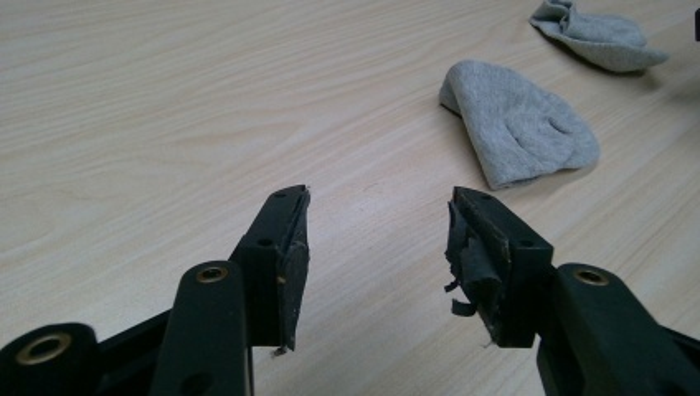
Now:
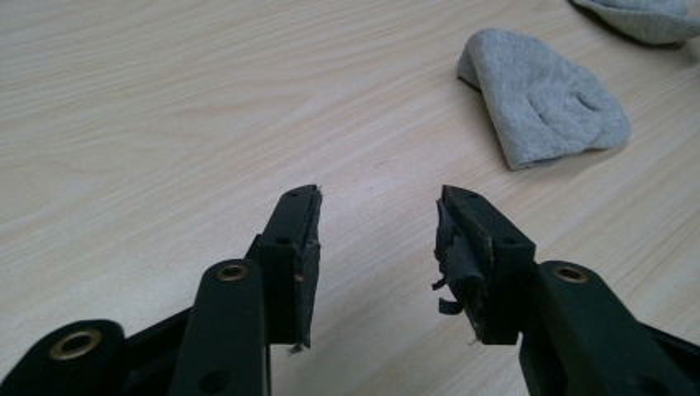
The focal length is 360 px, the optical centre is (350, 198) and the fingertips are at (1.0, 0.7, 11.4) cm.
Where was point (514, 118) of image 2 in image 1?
[493, 142]
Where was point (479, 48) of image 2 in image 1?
[458, 79]
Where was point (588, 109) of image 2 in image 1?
[560, 133]
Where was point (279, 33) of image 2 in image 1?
[273, 65]
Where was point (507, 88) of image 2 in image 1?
[485, 114]
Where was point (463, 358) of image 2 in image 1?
[451, 368]
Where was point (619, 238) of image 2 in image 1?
[593, 251]
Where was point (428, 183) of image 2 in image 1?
[415, 204]
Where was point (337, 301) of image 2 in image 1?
[332, 316]
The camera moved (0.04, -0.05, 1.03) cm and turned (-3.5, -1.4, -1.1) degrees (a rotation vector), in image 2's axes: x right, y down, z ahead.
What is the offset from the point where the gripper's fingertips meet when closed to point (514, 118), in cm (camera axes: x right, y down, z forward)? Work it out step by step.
Same point in image 1: (493, 142)
Lens distortion: small
With the camera's turn undone = (493, 142) rotated by (3.5, 1.4, 1.1) degrees = (506, 121)
Parallax in x = 506 - 514 = -8 px, too small to triangulate
Depth by eye ≈ 17.3 cm
Right of the camera = (x - centre x) * depth / focal length = (514 - 350) * 17.3 / 360 = 7.9 cm
Down from the camera = (y - centre y) * depth / focal length = (118 - 198) * 17.3 / 360 = -3.8 cm
Offset = (right, down, depth) - fingertips = (7.9, -3.8, 17.3) - (1.0, 0.7, 11.4) = (6.9, -4.5, 5.9) cm
Between the fingers? no
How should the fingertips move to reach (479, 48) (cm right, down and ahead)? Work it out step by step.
Same point in image 1: (458, 79)
Lens distortion: small
With the camera's turn undone = (458, 79) rotated by (3.5, 1.4, 1.1) degrees = (473, 55)
Parallax in y = 55 - 48 = 7 px, too small to triangulate
Depth by eye ≈ 18.7 cm
Right of the camera = (x - centre x) * depth / focal length = (479 - 350) * 18.7 / 360 = 6.7 cm
Down from the camera = (y - centre y) * depth / focal length = (48 - 198) * 18.7 / 360 = -7.8 cm
Offset = (right, down, depth) - fingertips = (6.7, -7.8, 18.7) - (1.0, 0.7, 11.4) = (5.7, -8.5, 7.3) cm
Between the fingers? no
